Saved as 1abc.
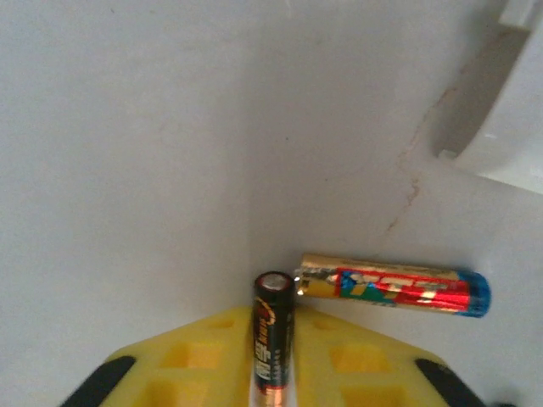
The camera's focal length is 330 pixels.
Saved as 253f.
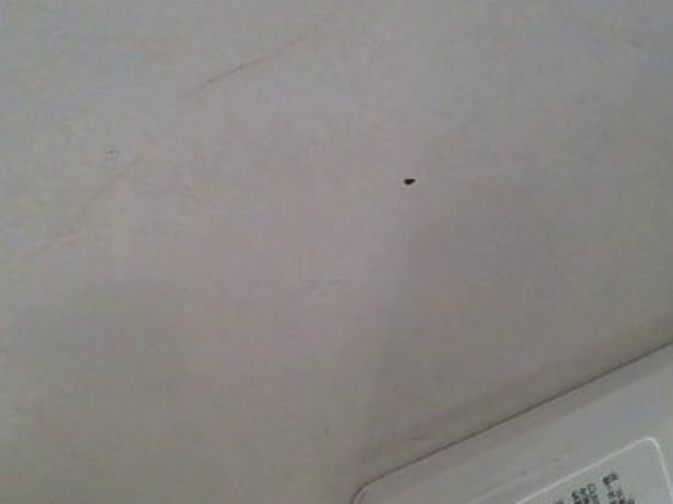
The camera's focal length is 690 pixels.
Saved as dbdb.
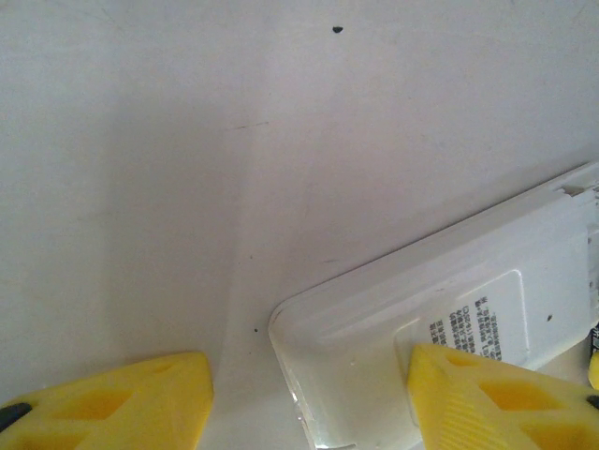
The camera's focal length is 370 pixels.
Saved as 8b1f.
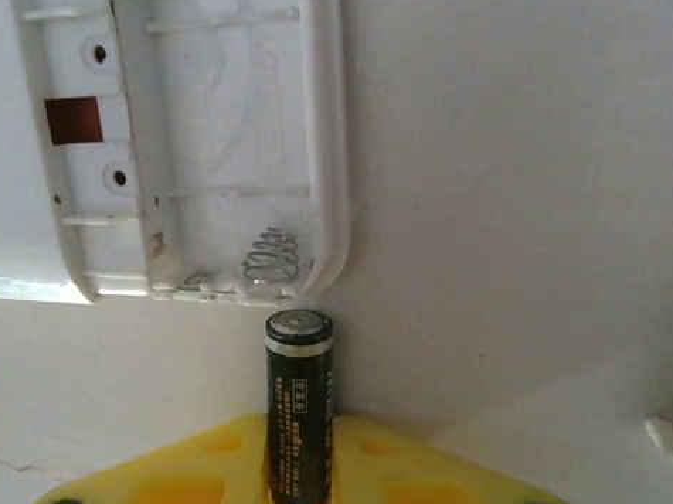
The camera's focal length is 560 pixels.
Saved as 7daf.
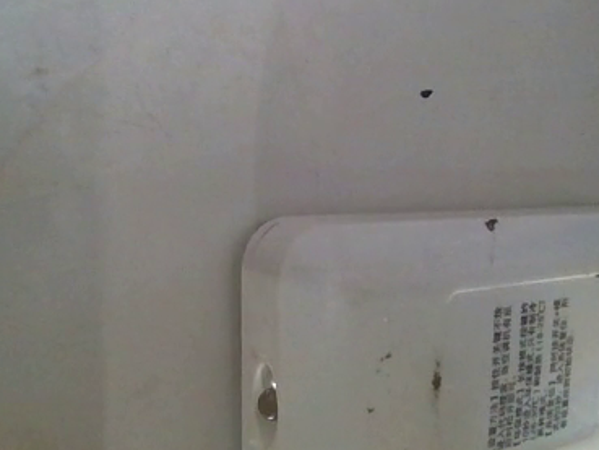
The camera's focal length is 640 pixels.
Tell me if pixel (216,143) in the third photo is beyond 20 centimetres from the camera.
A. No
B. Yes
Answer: A
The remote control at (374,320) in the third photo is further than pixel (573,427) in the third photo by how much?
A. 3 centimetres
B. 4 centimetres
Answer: A
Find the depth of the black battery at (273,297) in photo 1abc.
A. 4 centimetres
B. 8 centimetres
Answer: B
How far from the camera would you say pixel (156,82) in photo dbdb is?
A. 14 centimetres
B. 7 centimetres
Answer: B
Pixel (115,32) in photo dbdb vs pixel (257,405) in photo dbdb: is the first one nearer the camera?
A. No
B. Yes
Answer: B
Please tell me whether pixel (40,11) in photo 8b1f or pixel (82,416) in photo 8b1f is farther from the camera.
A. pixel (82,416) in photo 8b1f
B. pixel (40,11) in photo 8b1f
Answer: A
